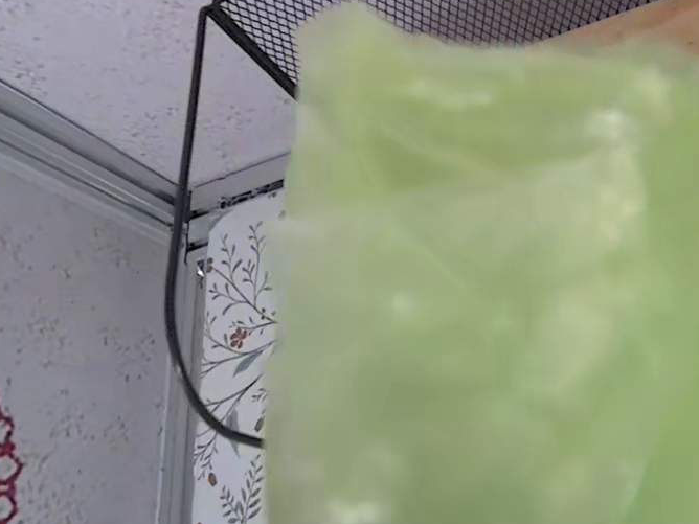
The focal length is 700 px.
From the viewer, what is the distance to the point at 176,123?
23.00 inches

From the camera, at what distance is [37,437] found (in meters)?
0.574

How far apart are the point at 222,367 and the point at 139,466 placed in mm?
128

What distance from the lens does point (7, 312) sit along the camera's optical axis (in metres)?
0.570

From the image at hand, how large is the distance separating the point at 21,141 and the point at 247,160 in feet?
0.535

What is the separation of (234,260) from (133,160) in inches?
4.81

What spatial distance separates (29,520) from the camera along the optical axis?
56.0cm

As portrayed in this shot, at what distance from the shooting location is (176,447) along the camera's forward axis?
22.82 inches

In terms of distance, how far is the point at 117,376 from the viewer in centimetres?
63.5

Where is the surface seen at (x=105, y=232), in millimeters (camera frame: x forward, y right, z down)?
(647, -201, -26)

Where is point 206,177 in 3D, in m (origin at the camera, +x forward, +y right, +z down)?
(0.647, -0.120, -0.072)

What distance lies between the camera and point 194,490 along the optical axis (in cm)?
55.4

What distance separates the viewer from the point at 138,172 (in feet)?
2.108

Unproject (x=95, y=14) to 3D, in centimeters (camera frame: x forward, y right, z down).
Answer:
(47.8, -15.8, -15.1)

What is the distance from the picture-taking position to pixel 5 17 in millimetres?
480

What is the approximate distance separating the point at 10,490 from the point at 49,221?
0.187 metres
